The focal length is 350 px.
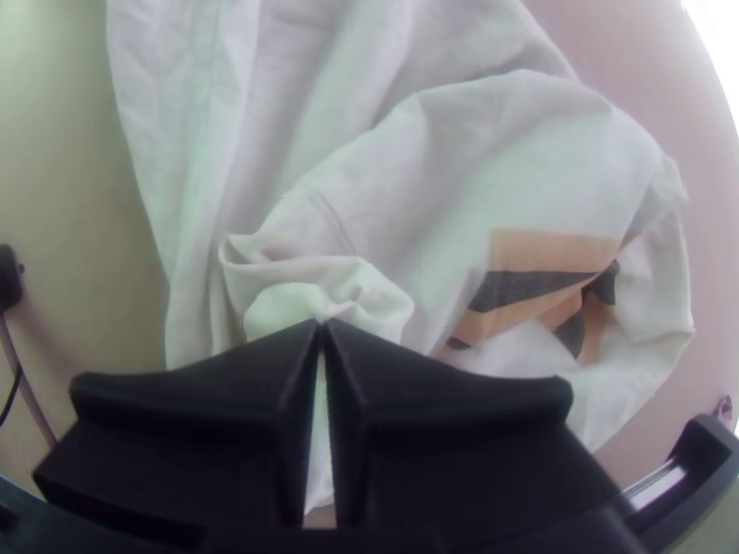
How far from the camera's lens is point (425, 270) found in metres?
0.14

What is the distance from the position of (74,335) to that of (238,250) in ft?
0.51

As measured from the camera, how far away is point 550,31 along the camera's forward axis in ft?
0.57

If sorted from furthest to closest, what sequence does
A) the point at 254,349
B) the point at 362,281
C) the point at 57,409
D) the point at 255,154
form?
the point at 57,409, the point at 255,154, the point at 362,281, the point at 254,349

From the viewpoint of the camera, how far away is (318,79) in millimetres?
144

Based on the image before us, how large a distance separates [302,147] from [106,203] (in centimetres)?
12.5

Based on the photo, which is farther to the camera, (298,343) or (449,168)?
(449,168)

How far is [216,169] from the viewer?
12.5 cm

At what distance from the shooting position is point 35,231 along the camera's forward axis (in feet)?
0.51

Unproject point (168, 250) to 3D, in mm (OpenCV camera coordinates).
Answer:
(-88, -10, 137)

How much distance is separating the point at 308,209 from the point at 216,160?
44 mm

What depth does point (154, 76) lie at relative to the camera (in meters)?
0.12

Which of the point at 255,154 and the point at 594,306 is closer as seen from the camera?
the point at 255,154

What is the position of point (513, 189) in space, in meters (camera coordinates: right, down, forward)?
(0.058, -0.033, 0.128)

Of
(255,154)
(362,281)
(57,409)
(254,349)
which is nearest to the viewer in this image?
(254,349)

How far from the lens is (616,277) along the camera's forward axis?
6.69 inches

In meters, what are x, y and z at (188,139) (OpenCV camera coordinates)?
(-0.077, -0.058, 0.128)

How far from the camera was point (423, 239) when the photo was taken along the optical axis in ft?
0.46

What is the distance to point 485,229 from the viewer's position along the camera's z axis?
12.7 cm

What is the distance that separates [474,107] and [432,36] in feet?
0.18

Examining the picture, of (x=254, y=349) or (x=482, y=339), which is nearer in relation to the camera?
(x=254, y=349)

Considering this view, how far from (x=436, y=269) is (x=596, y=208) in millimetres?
76
